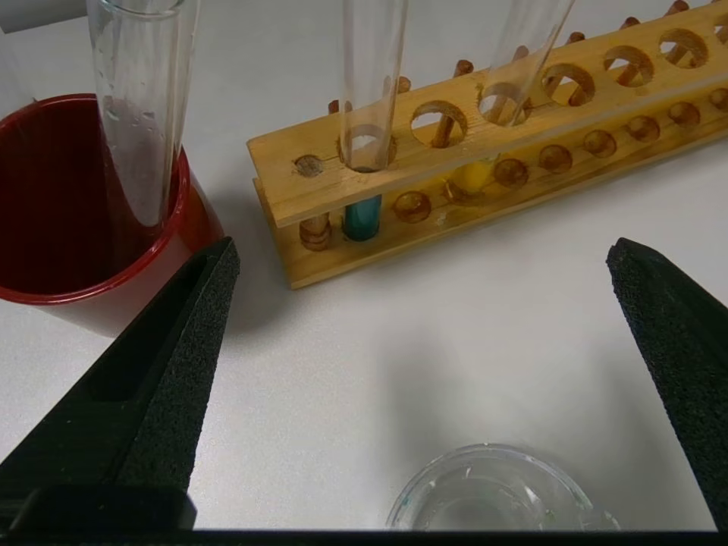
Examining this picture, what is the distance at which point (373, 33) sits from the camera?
0.131 meters

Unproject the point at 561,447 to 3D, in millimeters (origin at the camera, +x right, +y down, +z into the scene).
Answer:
(95, 84, 232)

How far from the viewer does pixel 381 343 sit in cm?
24.7

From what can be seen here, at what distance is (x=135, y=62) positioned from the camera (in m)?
0.118

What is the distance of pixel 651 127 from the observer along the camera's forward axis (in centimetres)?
28.0

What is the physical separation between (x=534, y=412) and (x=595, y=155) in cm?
14.8

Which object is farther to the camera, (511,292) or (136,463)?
(511,292)

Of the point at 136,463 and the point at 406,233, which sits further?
the point at 406,233

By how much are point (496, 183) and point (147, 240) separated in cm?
17.4

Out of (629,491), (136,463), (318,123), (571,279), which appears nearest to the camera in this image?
(136,463)

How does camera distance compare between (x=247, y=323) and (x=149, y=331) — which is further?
(x=247, y=323)

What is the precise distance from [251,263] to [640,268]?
196 mm

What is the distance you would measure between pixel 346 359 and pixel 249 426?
0.183 feet

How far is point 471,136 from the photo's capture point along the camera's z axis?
185 millimetres

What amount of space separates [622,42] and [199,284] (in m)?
0.203

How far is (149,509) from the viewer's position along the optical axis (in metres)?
0.063

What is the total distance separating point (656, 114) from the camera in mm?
279

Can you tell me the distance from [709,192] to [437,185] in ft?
0.551

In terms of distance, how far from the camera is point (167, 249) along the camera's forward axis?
17.0 centimetres

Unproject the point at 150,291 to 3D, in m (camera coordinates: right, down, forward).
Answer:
(-0.077, 0.007, 0.181)

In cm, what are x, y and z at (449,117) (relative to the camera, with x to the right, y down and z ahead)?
(3.4, -6.1, 19.1)

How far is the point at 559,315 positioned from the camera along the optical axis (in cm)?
25.4

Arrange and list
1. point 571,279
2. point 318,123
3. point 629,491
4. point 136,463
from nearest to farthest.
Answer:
point 136,463, point 318,123, point 629,491, point 571,279
